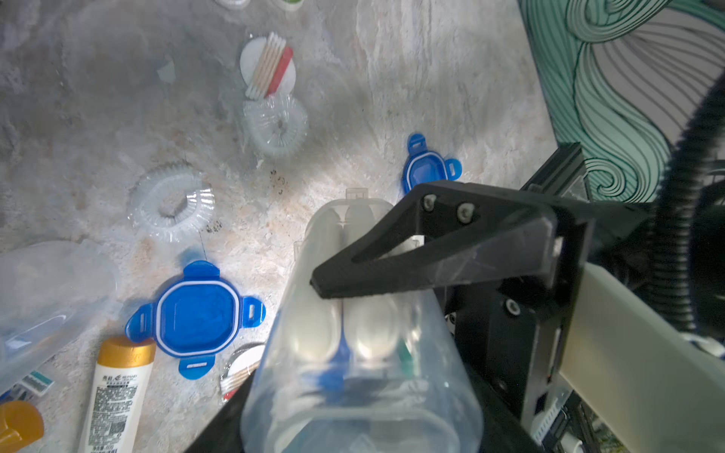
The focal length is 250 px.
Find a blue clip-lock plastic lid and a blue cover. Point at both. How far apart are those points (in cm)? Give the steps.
Blue clip-lock plastic lid: pixel (197, 316), depth ≈ 27.6 cm
Blue cover: pixel (426, 167), depth ≈ 38.9 cm
Offset in the image plane ≈ 33.2 cm
Depth offset = 38.9 − 27.6 = 11.3 cm
Distance = √(offset in the image plane² + depth offset²) = √(33.2² + 11.3²) = 35.1 cm
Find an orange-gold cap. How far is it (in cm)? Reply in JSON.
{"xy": [122, 353], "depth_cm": 23.6}
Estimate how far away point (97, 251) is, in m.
0.24
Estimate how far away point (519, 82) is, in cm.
47.1
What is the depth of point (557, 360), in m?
0.10
